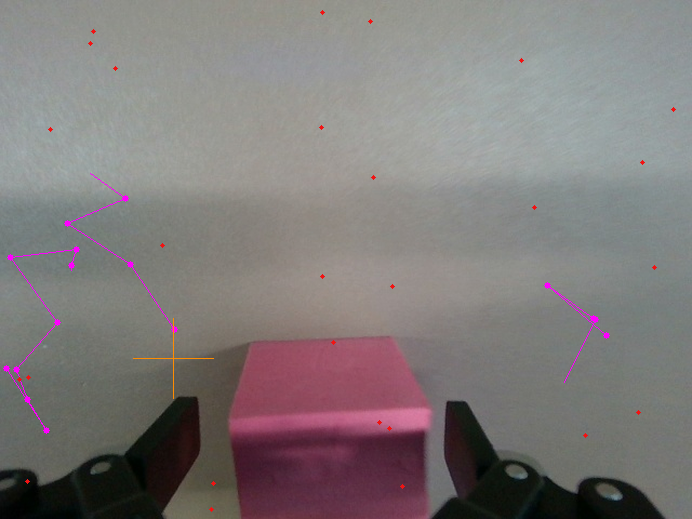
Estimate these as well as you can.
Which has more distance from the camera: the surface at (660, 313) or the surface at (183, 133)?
The surface at (660, 313)

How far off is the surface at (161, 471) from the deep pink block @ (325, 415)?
5.2 cm

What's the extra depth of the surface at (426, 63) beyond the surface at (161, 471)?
3.6 cm

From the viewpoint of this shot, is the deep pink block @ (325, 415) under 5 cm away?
No

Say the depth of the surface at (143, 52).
14.8 cm

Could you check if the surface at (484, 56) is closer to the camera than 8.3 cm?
No

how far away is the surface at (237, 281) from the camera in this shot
16.7 cm

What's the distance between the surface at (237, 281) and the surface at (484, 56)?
12.9 cm

